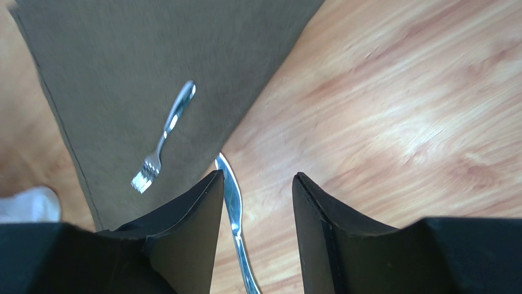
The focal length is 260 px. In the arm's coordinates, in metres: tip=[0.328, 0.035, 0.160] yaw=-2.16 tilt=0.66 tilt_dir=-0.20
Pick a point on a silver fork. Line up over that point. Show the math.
Silver fork: pixel (147, 174)
Where the gripper would land: (296, 126)
Error right in the picture ≈ -0.198 m
Error up in the picture ≈ -0.074 m
Picture right, in the arm's axes = (cos(yaw), sin(yaw)) = (cos(-2.16), sin(-2.16)) = (-0.556, -0.831)
Picture up, in the arm's axes = (-sin(yaw), cos(yaw)) = (0.831, -0.556)
Move = error right · picture right + error up · picture up = -0.198 · (-0.556, -0.831) + (-0.074) · (0.831, -0.556) = (0.049, 0.206) m
New position = tip + move = (0.328, 0.035) + (0.049, 0.206) = (0.377, 0.241) m
Length of the move = √(0.049² + 0.206²) = 0.212 m
Lined up already (within 0.02 m)? 0.212 ≥ 0.02, so no
